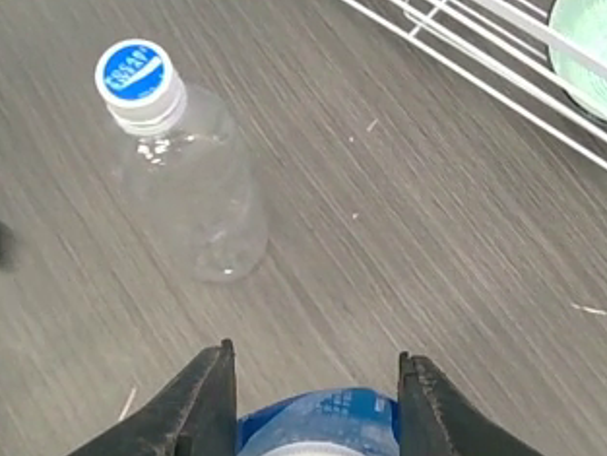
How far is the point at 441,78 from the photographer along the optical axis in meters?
0.53

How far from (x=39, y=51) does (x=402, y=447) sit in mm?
497

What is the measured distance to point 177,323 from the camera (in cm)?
48.3

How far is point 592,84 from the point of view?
1.412 ft

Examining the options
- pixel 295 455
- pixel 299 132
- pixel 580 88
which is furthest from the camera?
pixel 299 132

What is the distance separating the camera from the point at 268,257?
0.49m

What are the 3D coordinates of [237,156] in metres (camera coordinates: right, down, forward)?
(-0.031, -0.033, 0.362)

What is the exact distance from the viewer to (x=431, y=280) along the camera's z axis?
0.48 m

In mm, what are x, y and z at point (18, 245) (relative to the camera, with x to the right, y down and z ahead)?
(-188, 12, 509)

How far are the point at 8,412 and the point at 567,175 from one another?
0.39 meters

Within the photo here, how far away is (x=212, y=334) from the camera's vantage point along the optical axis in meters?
0.48

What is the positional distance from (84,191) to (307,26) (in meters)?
0.19

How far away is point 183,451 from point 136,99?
21.9 cm

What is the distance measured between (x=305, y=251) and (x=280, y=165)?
0.207ft

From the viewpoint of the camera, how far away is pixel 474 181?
502 millimetres

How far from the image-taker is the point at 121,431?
0.329 feet

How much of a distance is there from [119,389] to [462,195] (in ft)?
0.83

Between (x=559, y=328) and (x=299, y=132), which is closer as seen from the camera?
(x=559, y=328)

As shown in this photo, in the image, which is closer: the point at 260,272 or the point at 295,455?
the point at 295,455

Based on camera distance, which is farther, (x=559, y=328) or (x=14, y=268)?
(x=14, y=268)

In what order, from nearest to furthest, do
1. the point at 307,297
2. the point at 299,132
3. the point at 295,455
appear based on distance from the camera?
the point at 295,455, the point at 307,297, the point at 299,132

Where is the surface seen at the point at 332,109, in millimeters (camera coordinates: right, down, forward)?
(20, -80, 528)

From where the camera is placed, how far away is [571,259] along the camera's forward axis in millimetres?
478
